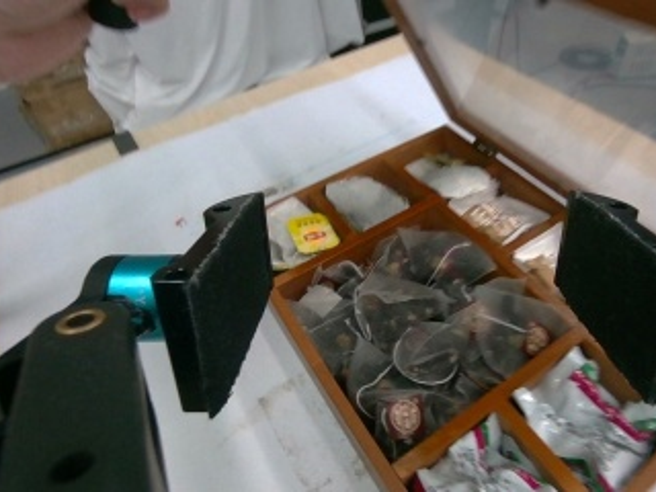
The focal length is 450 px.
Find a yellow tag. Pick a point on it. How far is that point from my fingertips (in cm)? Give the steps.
Where the fingertips would meet: pixel (414, 271), depth ~ 11.2 cm
Yellow tag: pixel (314, 236), depth ~ 29.1 cm
Forward = object depth - fingertip depth = 29.1 - 11.2 = 17.9 cm
Right of the fingertips ~ -5.1 cm
Down from the fingertips ~ -1.2 cm
Straight-line distance = sqrt(forward**2 + right**2 + down**2) = sqrt(17.9**2 + (-5.1)**2 + (-1.2)**2) = 18.7 cm
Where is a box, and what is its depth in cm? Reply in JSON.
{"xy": [482, 68], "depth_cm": 24.2}
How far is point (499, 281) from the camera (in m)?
0.258
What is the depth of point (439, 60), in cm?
27.9
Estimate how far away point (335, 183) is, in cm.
32.5
